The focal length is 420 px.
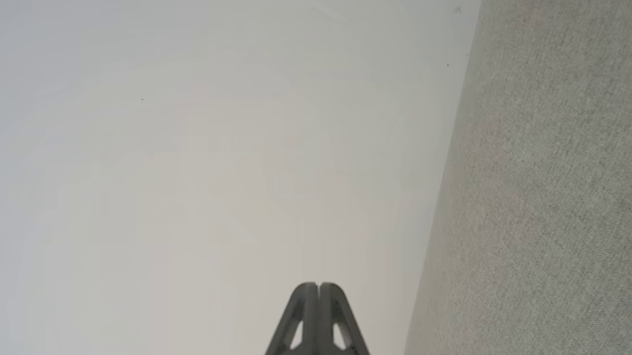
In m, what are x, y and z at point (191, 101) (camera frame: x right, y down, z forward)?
(-0.173, -0.104, 0.606)

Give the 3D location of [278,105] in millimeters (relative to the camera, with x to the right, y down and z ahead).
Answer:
(-52, -99, 614)

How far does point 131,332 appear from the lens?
686 millimetres

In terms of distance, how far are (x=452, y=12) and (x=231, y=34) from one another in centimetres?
28.8

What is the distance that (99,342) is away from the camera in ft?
2.168

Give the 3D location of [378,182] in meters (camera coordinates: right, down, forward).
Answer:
(0.097, 0.009, 0.659)

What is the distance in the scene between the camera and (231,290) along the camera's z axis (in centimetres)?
70.3

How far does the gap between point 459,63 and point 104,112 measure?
0.497 m

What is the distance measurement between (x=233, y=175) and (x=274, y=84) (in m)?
0.146

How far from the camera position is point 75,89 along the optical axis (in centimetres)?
59.2

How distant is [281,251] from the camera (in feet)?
2.257

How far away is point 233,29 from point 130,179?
266 mm

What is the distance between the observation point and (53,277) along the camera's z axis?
626 mm

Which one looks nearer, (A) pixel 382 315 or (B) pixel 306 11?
(B) pixel 306 11

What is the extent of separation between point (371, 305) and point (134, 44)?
0.555 m

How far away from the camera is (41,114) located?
581mm

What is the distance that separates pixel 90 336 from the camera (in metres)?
0.656

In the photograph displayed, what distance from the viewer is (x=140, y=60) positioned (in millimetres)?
586

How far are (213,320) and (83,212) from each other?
10.92 inches
